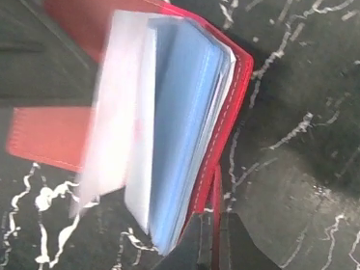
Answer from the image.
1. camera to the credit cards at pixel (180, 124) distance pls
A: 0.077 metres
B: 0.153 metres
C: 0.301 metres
B
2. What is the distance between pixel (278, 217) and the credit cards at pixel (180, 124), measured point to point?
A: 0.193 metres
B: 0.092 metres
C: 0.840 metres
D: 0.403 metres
B
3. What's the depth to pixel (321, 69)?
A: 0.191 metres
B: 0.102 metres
A
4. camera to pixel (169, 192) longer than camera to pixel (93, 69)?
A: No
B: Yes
A
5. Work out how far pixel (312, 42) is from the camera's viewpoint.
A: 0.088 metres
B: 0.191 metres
B
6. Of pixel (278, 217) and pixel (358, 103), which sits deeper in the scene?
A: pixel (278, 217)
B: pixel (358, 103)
A
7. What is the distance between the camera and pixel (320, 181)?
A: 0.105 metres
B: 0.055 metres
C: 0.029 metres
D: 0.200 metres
D
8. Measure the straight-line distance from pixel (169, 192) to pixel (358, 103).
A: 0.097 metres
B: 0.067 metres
A
